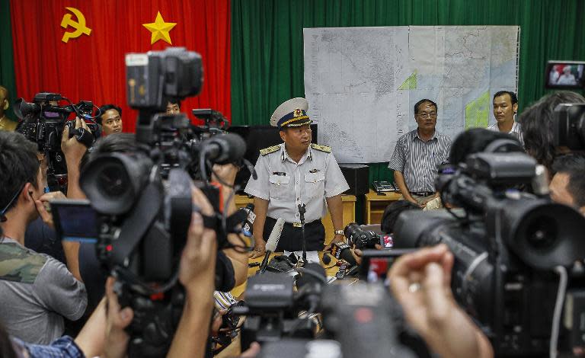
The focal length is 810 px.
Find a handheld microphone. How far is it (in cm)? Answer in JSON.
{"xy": [272, 243], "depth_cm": 368.4}
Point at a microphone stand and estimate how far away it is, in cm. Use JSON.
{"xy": [302, 232], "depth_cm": 399.3}
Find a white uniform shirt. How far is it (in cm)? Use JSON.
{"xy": [297, 183], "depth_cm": 467.9}
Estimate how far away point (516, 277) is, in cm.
231.2
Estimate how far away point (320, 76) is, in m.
5.76
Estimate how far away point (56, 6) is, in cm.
548.4
